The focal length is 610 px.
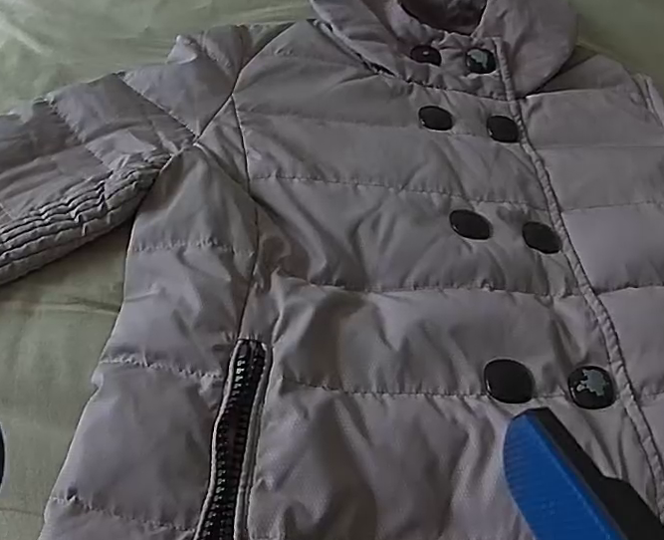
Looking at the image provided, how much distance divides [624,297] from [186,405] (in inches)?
10.03

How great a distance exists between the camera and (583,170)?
0.42 m

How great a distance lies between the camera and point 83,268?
1.074 feet

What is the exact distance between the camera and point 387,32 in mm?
488

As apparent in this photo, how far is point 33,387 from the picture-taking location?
0.27 meters

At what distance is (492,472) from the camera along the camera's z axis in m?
0.26

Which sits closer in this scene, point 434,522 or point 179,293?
point 434,522

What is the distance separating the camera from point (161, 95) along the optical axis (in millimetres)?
421

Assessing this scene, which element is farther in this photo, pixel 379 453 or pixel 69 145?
pixel 69 145

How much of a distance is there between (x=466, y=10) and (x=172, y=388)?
1.496 feet

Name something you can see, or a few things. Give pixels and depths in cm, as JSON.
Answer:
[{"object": "zip pocket", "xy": [225, 500], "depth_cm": 23.0}]

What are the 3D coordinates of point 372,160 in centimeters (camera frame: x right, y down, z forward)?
(2.7, -7.0, 39.0)

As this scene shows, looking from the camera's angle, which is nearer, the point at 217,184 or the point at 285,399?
the point at 285,399

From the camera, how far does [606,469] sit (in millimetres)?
249

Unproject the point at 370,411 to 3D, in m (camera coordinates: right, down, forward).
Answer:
(0.018, 0.064, 0.269)

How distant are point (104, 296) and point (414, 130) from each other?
0.24m

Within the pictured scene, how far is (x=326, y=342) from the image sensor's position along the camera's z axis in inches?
11.45

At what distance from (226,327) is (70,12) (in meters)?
0.45
